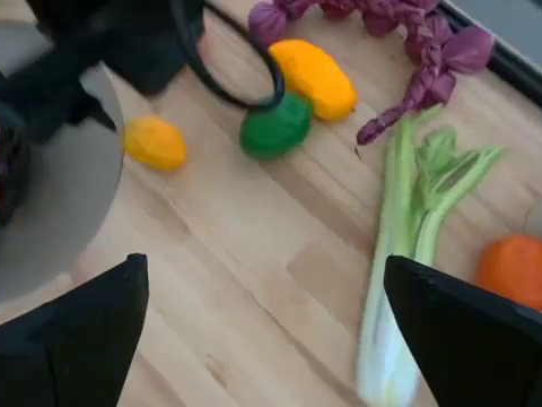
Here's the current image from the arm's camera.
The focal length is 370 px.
Is the surface at 479,49 more remote from the camera than the surface at 250,66?
=> no
does the surface at 229,58 exceed 300 millimetres in distance from the camera
=> yes
Depth to the surface at 512,206, please. Answer in mm. Digits only.
=> 433
